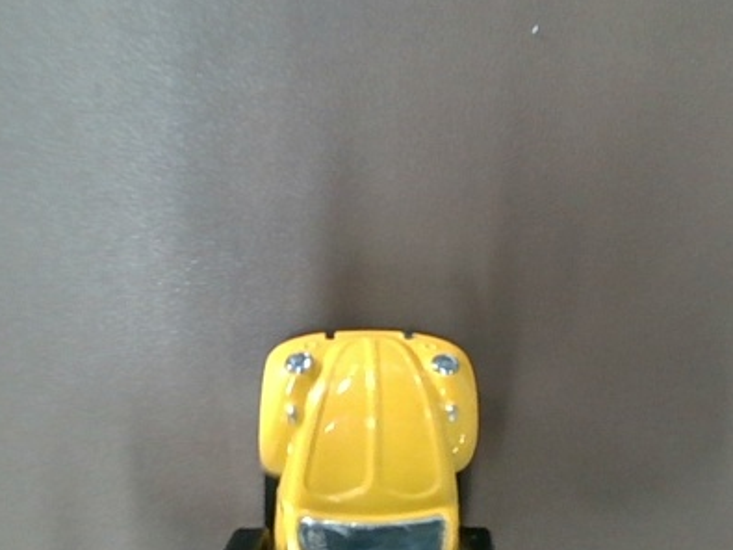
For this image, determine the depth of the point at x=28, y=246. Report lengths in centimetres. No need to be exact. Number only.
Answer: 16
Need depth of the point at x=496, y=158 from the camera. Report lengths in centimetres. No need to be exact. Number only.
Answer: 16
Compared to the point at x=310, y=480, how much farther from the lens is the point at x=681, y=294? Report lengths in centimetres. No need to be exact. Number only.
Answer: 3
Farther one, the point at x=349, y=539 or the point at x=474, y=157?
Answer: point at x=474, y=157
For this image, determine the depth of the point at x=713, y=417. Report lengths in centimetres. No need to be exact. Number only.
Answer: 17
